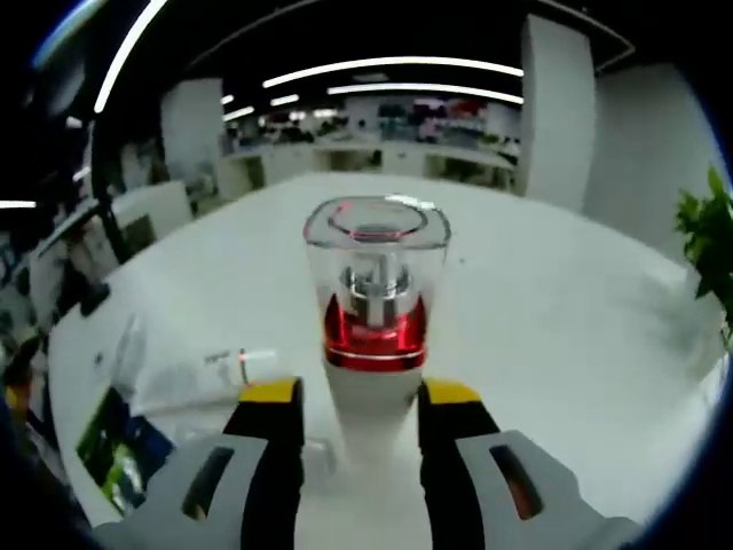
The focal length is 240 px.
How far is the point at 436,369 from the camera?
0.21m

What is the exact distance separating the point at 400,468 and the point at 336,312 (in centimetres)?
14.5

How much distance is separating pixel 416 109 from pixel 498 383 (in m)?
4.86

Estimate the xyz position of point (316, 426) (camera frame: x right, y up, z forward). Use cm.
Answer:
(-3.7, -12.3, 16.2)

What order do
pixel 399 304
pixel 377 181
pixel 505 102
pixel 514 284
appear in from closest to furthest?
pixel 399 304 < pixel 514 284 < pixel 377 181 < pixel 505 102

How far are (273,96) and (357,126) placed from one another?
188.9 cm

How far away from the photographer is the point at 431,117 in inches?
147.35

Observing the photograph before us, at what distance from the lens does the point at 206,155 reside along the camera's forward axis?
3208 millimetres

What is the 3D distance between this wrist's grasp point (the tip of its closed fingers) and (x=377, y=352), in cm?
5.9

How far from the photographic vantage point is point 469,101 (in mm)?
3279

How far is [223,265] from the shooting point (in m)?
0.37

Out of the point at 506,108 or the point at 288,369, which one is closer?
the point at 288,369

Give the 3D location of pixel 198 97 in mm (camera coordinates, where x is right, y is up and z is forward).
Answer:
(-2927, 3114, 2695)

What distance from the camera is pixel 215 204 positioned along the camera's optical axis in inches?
117.54

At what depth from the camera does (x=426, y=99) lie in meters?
3.55

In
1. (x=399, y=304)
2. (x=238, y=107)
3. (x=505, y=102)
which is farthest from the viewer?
(x=238, y=107)

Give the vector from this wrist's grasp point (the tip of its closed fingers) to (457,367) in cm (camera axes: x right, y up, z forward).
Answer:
(7.8, -3.4, 7.8)

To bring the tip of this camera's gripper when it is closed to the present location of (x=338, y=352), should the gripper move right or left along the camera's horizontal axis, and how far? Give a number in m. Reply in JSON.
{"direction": "left", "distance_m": 0.020}

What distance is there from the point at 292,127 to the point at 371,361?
5096 millimetres

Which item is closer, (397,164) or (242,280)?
(242,280)

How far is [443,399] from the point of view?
84 millimetres

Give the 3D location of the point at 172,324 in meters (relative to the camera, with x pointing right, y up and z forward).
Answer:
(-0.259, -0.071, 0.248)

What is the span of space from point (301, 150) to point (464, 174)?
2.09 metres

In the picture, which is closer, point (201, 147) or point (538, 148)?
point (538, 148)

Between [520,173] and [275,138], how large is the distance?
419.4 cm

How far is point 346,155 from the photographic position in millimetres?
2816

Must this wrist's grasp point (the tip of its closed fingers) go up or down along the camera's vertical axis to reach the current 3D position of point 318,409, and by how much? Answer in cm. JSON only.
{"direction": "down", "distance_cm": 5.8}
